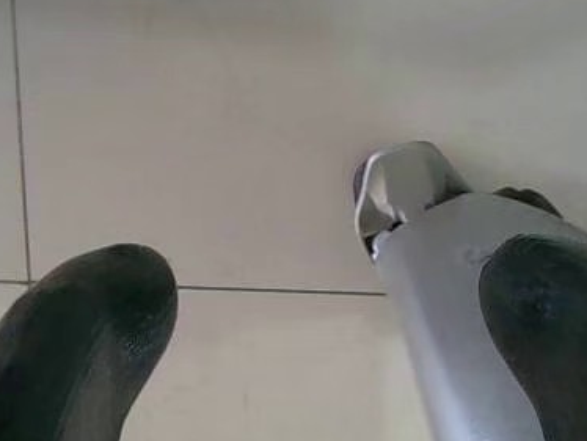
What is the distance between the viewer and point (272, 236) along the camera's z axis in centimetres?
64.8

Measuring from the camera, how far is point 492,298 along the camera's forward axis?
0.102 metres

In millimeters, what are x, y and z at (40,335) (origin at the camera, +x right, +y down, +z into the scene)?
(-28, 13, 68)

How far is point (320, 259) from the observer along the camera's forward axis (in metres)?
0.652

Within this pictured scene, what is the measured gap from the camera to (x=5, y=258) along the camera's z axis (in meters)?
0.653

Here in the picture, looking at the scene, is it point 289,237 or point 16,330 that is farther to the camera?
point 289,237

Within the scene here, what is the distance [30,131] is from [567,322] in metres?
0.647

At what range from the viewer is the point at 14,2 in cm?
63.5

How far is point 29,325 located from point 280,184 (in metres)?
0.573

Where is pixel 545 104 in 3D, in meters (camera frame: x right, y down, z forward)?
(0.244, -0.112, 0.630)

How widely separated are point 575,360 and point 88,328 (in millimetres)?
58

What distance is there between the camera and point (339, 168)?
2.092 feet

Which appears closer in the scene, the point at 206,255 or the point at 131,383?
the point at 131,383

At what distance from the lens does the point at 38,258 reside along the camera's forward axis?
0.653 metres

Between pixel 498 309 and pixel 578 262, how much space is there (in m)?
0.018

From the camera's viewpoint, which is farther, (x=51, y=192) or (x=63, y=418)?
(x=51, y=192)

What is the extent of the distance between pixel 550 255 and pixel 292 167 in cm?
55.3

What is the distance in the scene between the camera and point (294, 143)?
0.635 m

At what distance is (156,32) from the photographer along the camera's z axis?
0.628m

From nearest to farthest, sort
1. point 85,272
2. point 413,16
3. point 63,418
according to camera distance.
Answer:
1. point 63,418
2. point 85,272
3. point 413,16

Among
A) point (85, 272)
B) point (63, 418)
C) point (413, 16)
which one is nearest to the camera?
point (63, 418)

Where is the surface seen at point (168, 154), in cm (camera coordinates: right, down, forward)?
(-12.5, -6.6, 63.8)

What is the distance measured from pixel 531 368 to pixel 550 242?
1.8cm
